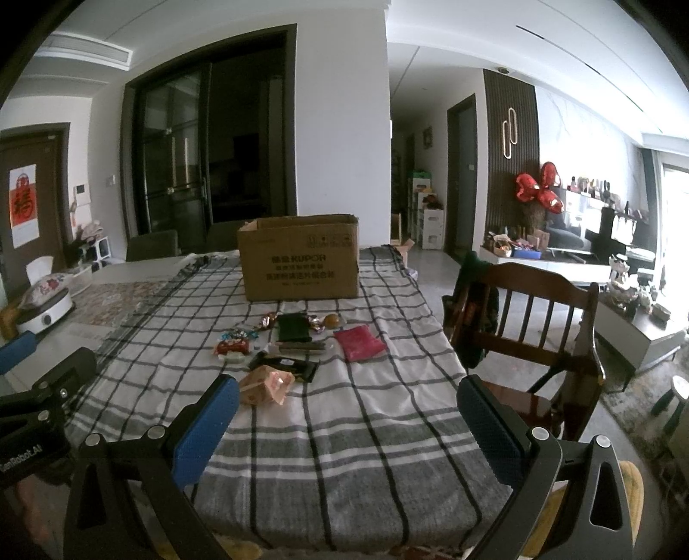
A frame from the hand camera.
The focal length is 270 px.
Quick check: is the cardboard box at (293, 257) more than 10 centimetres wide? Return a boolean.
true
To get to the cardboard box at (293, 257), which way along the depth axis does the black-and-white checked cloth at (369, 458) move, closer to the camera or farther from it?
farther
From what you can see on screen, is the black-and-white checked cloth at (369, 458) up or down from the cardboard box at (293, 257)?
down
